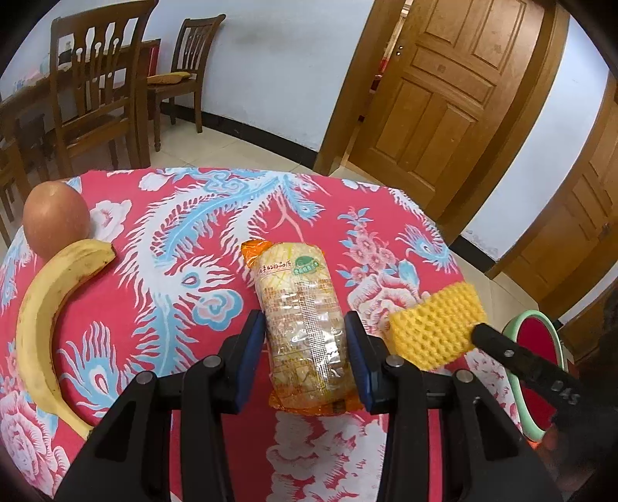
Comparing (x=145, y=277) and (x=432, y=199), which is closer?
(x=145, y=277)

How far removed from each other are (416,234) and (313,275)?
22.1cm

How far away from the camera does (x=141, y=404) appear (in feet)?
0.16

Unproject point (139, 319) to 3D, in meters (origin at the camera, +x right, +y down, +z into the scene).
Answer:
(-0.118, 0.044, 0.133)

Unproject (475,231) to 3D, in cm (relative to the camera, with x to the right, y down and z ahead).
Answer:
(100.0, -15.1, 115.0)

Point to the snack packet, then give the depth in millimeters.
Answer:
[305,328], 108 millimeters

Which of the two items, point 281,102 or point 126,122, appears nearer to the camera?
point 126,122

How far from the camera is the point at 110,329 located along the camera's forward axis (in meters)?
0.12

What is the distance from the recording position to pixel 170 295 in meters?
0.15

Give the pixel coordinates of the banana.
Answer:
(43, 309)

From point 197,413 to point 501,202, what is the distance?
4.827 feet

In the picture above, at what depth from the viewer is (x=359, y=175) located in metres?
1.53

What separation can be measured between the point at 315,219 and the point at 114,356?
0.733 feet

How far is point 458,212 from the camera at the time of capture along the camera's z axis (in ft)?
3.80

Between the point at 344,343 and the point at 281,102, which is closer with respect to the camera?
the point at 344,343

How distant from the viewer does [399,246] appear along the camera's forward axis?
0.861 ft

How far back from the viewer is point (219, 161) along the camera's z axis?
126.5 cm

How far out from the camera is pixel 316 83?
1051mm

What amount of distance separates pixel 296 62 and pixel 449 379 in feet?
4.83
